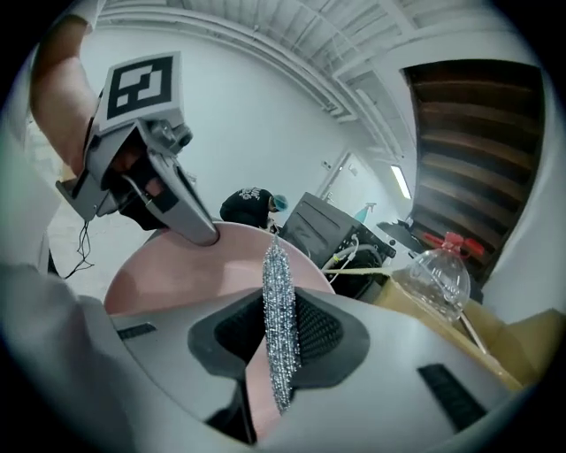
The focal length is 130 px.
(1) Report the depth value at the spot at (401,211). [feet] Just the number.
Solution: 10.7
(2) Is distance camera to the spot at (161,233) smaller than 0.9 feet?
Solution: yes
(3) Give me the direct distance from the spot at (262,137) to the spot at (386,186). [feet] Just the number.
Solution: 10.0
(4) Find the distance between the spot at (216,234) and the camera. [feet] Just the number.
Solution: 0.4
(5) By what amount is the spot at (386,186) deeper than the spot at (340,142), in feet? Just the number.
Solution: 2.3
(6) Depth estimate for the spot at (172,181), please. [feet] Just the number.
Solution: 0.3
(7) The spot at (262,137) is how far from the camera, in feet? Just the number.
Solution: 5.7
